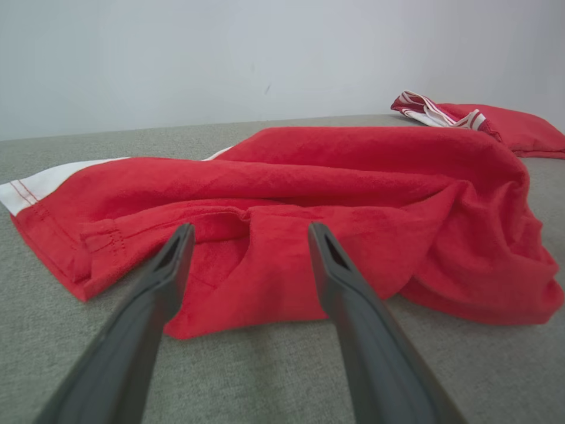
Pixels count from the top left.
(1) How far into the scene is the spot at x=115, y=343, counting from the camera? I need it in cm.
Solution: 5.8 cm
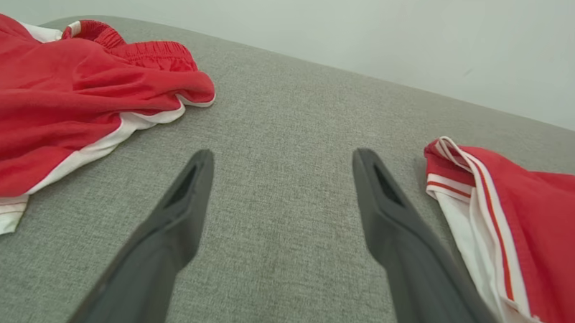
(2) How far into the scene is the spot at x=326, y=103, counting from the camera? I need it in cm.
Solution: 32.6 cm
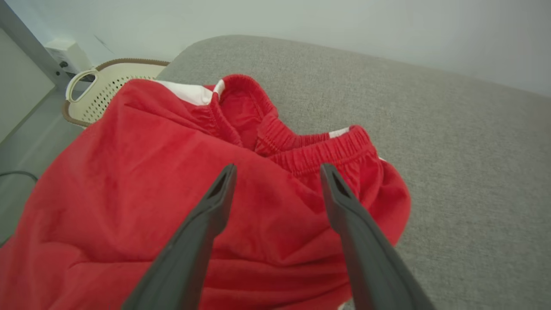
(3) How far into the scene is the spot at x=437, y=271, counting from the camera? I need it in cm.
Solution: 11.8 cm
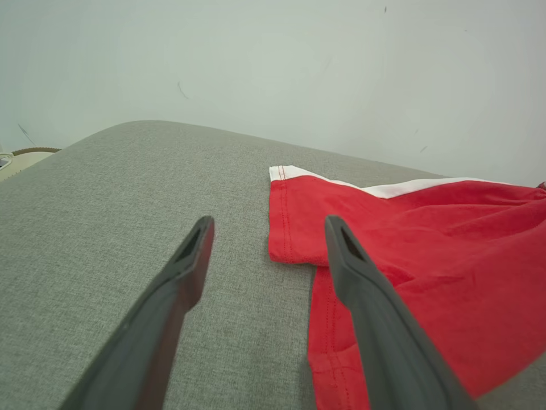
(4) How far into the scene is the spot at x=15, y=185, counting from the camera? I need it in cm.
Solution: 27.1 cm
